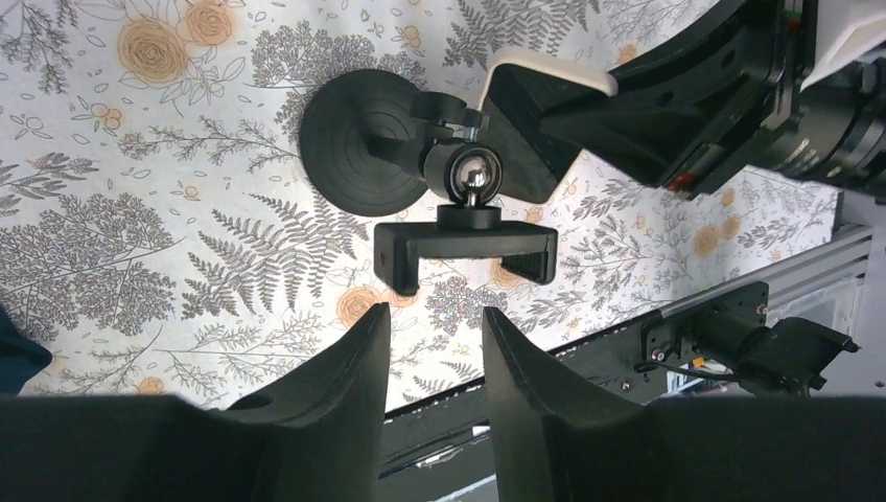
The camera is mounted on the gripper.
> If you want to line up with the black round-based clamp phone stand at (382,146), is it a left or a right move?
left
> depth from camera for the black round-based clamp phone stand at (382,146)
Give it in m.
0.340 metres
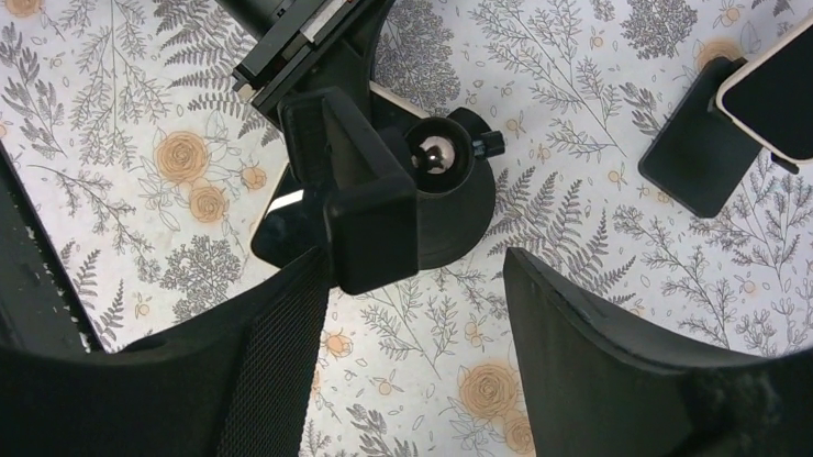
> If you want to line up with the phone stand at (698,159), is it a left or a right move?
right
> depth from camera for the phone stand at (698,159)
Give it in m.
0.363 metres
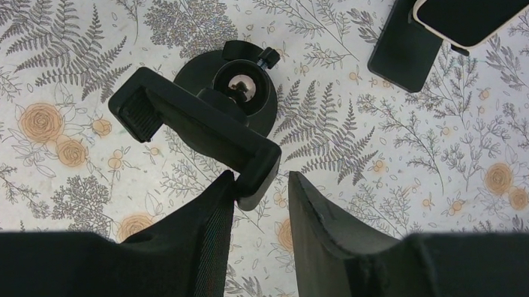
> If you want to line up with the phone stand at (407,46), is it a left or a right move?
right
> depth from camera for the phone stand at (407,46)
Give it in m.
0.369 metres
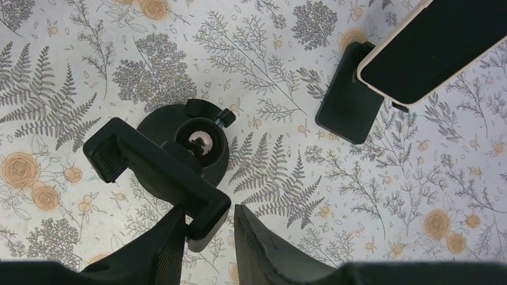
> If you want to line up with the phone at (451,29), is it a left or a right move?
right
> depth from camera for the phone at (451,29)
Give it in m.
0.257 metres
